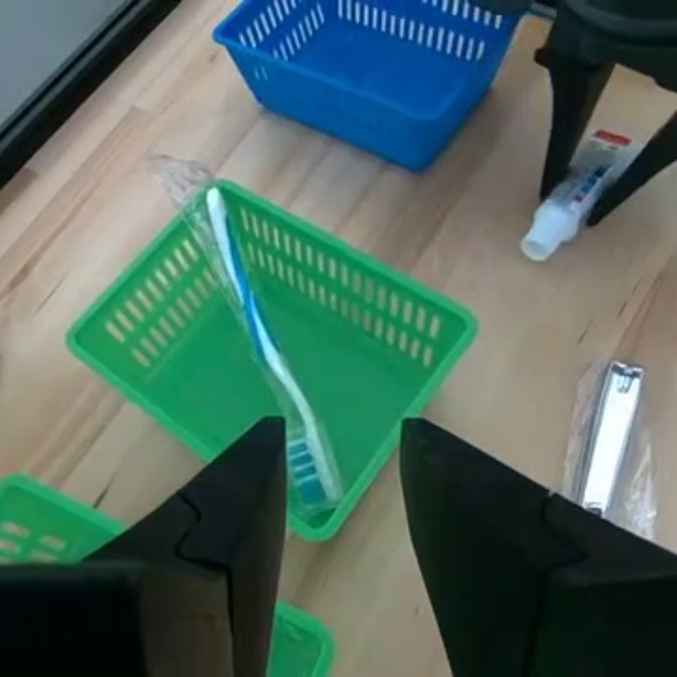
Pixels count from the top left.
Is the blue-white toothbrush at (254, 330) beyond where the jaws end up after a 3 in advance along their pointing direction?
Answer:
Yes
Relative to the gripper, how far over to the left or right is the nail clipper at (610, 442)?
Answer:
5 in to the right
left or right to line up w/ the green bin at (437, 316)?
Answer:
Right
Determine whether the blue-white toothbrush at (254, 330) is positioned to the right of the gripper in the frame.
Answer:
No
Robot, how far forward along the gripper's pointing direction is the nail clipper at (610, 442) from your fingertips?
Answer:
5 in
Would the green bin at (437, 316) remain out ahead of the end effector after it moves 3 in forward?
Answer:
Yes
